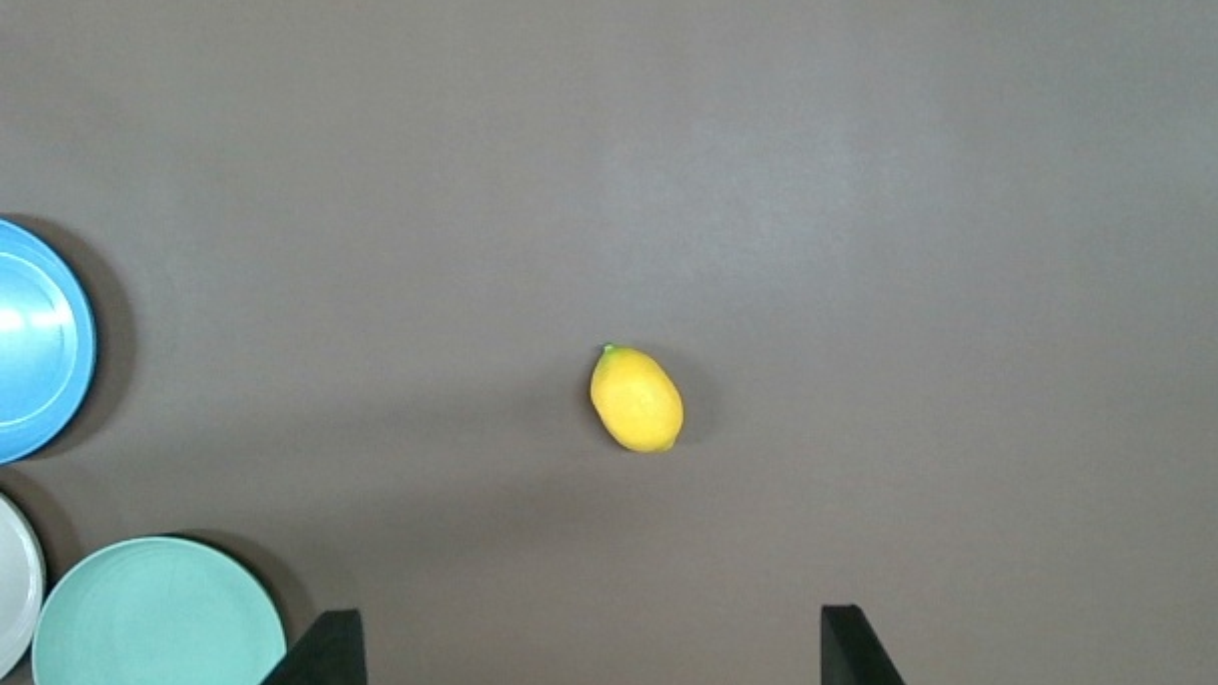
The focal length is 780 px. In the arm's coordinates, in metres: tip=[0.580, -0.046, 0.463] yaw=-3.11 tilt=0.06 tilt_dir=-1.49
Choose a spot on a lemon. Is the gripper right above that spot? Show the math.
Lemon: at (634, 393)
Where the gripper would land: (628, 387)
Offset right in the picture ≈ 0.004 m
Offset up in the picture ≈ -0.005 m
Picture right, in the arm's axes = (cos(yaw), sin(yaw)) = (cos(-3.11), sin(-3.11)) = (-1.000, -0.032)
Picture up, in the arm's axes = (-sin(yaw), cos(yaw)) = (0.032, -1.000)
Move = offset right * picture right + offset up * picture up = 0.004 * (-1.000, -0.032) + (-0.005) * (0.032, -1.000) = (-0.004, 0.005) m
New position = tip + move = (0.580, -0.046) + (-0.004, 0.005) = (0.576, -0.041) m
Length of the move = sqrt((-0.004)^2 + 0.005^2) = 0.006 m
Lined up (within 0.02 m)? 0.006 < 0.02, so yes
